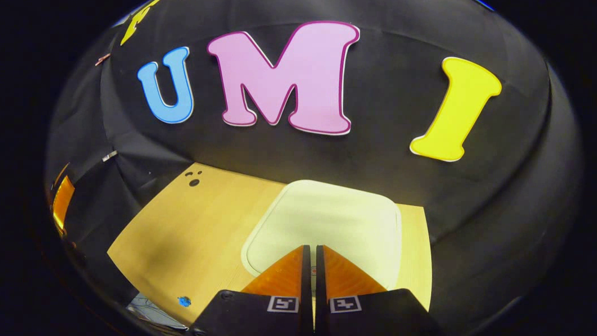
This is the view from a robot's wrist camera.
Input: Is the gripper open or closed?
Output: The gripper looks closed or very nearly closed.
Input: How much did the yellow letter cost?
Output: Can't tell from the photo.
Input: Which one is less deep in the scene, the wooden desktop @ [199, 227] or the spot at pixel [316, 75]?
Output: the spot at pixel [316, 75]
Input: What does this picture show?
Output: A gripper with two orange-tipped fingers points toward a light wooden surface with a pale rounded panel on it, in front of a black cloth backdrop with colorful letters.
